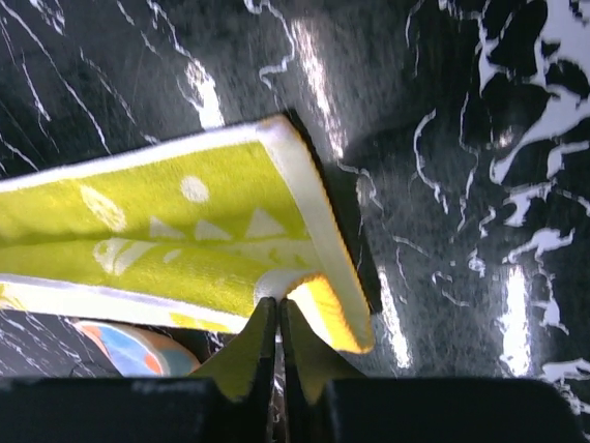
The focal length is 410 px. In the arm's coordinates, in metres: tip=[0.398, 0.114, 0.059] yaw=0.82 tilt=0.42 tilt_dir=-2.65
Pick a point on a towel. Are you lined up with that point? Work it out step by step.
Towel: at (176, 233)
Spot straight below the gripper: (319, 230)
Gap right in the picture ≈ -0.082 m
Gap up in the picture ≈ -0.028 m
Picture right, in the arm's axes = (cos(yaw), sin(yaw)) = (cos(0.82), sin(0.82)) = (0.682, 0.731)
Picture up, in the arm's axes = (-sin(yaw), cos(yaw)) = (-0.731, 0.682)
Move = gap right × picture right + gap up × picture up = -0.082 × (0.682, 0.731) + (-0.028) × (-0.731, 0.682) = (-0.035, -0.079) m
New position = tip + move = (0.398, 0.114) + (-0.035, -0.079) = (0.363, 0.035) m
Length of the move = √((-0.035)² + (-0.079)²) = 0.086 m
Lined up (within 0.02 m)? 0.086 ≥ 0.02, so no
